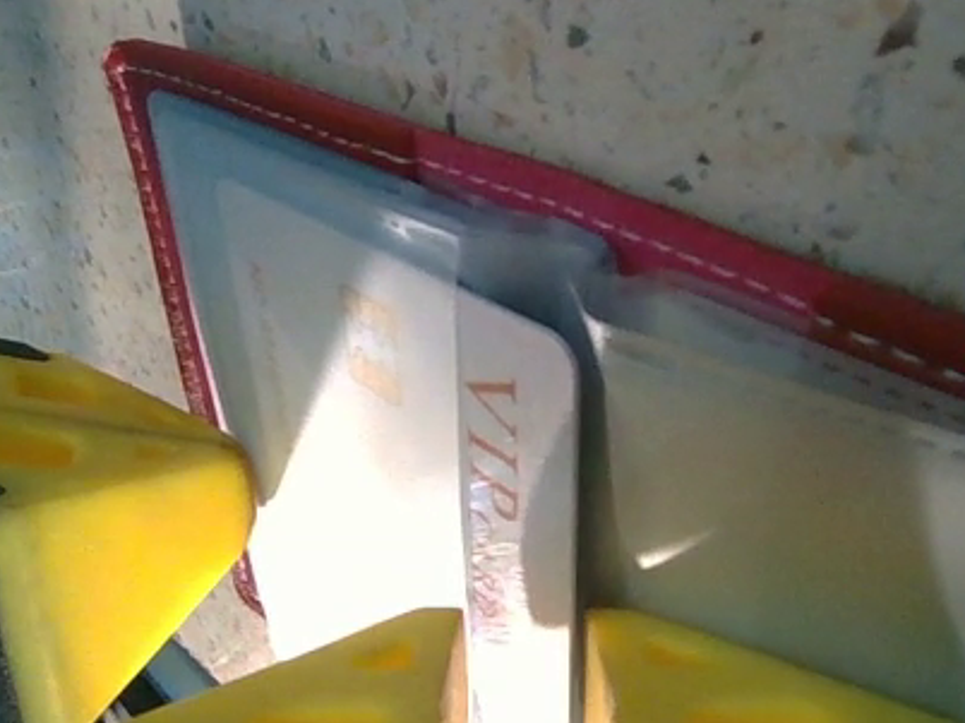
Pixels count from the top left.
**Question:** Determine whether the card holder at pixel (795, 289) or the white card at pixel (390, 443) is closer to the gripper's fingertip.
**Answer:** the white card

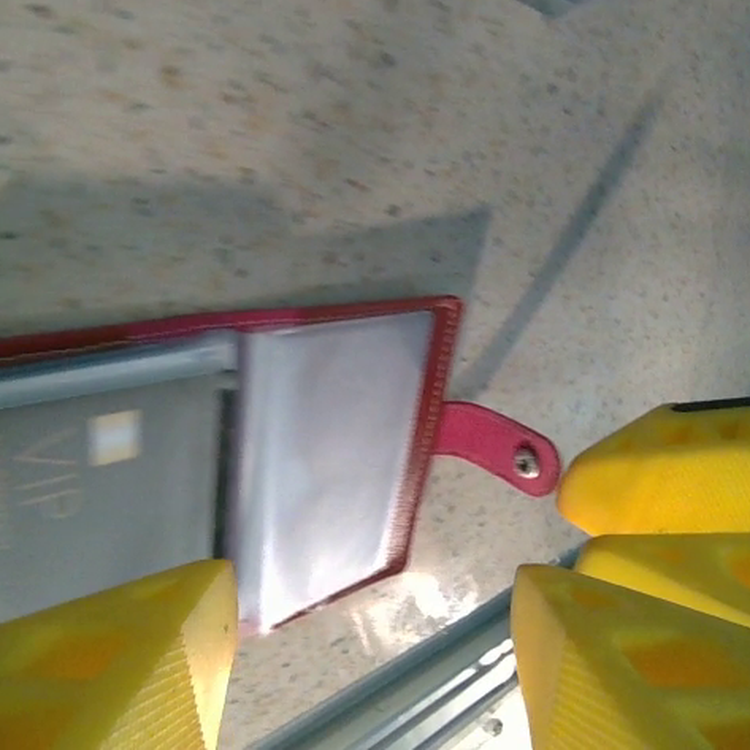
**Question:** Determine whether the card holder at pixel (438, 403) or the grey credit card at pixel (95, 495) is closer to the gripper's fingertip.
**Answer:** the grey credit card

